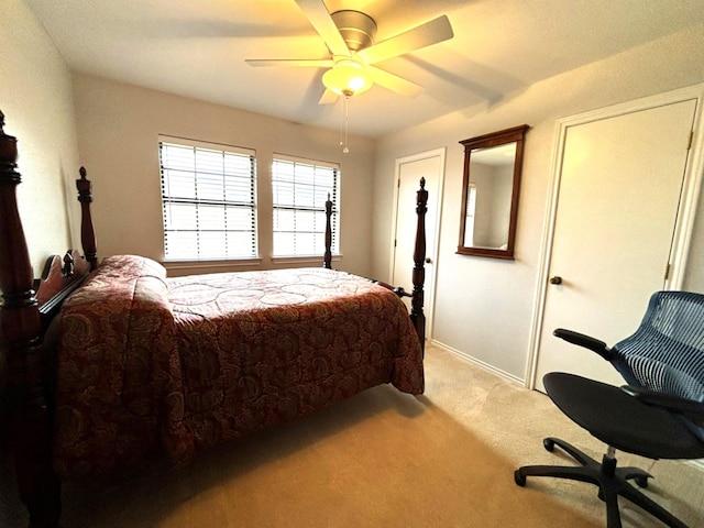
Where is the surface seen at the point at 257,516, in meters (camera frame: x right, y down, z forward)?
(-0.43, 1.16, 1.29)

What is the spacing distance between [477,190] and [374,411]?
227 cm

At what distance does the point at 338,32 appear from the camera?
142 cm

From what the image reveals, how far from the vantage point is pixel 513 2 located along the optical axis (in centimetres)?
149

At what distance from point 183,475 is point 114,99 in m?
3.04

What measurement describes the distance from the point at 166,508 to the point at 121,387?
27.2 inches

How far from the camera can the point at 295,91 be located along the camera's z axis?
8.43 feet

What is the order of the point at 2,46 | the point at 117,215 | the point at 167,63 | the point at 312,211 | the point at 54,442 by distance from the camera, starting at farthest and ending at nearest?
the point at 312,211 → the point at 117,215 → the point at 167,63 → the point at 2,46 → the point at 54,442

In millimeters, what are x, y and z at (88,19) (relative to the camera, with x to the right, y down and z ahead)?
(-1624, -1509, 1725)

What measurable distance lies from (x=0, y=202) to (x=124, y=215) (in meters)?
2.14

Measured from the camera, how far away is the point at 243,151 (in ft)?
10.3

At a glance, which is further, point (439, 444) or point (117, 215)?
point (117, 215)

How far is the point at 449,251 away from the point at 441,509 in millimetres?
2313

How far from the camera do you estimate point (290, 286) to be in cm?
219

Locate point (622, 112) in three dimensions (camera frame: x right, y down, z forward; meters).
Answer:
(1.84, -1.03, 1.90)

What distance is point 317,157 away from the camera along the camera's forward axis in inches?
143

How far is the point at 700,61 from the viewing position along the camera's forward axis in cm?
163

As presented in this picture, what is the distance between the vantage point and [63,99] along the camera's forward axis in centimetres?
214

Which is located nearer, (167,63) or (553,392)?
(553,392)

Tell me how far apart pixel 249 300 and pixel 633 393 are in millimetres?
1830

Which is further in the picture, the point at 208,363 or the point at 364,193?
the point at 364,193

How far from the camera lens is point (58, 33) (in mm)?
1855

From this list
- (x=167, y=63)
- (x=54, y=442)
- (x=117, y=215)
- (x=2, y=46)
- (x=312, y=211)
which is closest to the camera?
(x=54, y=442)
